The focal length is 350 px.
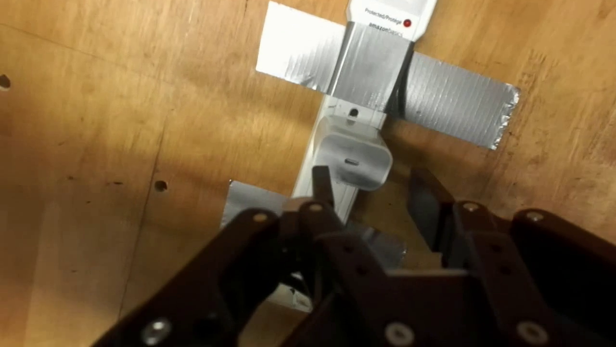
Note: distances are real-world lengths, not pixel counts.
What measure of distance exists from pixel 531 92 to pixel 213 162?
0.793ft

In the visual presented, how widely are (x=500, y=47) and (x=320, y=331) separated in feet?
0.827

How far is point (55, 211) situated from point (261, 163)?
17.5cm

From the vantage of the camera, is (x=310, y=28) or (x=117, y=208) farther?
(x=117, y=208)

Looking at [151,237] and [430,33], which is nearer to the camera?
[430,33]

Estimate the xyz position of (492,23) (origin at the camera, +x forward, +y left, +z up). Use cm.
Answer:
(24.7, -12.8, 10.6)

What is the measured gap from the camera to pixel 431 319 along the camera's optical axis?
0.263 feet

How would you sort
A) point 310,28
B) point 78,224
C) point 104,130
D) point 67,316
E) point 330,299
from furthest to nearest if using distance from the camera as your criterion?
point 67,316 → point 78,224 → point 104,130 → point 310,28 → point 330,299

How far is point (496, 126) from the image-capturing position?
26.5 centimetres

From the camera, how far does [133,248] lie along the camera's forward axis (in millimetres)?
297

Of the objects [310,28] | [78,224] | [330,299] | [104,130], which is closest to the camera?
[330,299]

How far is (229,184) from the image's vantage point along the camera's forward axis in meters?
0.279

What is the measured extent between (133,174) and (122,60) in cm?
8.5

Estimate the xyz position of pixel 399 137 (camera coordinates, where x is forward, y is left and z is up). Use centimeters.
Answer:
(26.9, -6.8, 2.9)

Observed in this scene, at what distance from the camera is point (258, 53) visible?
0.824 ft

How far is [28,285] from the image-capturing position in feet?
1.015

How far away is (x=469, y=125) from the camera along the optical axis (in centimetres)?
26.5

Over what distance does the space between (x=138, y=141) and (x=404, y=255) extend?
0.231m

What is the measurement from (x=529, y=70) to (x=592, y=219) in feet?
0.436

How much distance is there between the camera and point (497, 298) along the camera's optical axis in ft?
0.251

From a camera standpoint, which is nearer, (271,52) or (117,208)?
(271,52)

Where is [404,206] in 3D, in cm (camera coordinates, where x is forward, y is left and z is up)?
(28.3, -7.6, -2.5)

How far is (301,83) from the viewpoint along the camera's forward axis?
0.841 feet
